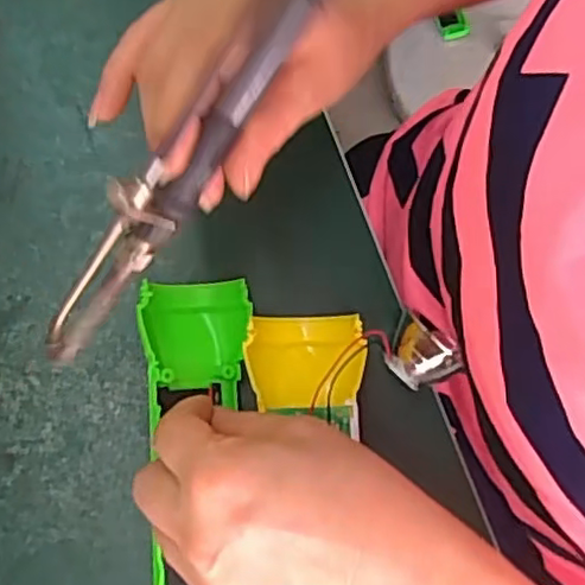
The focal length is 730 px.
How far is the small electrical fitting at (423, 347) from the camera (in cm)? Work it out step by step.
Endpoints: (399, 324), (459, 372)
True size: about 3.3 cm
Size in the image = sqrt((459 - 399)^2 + (372 - 324)^2) = 77 px
Distance = focal length * true size / size in the image = 730 * 3.3 / 77 = 31.3 cm
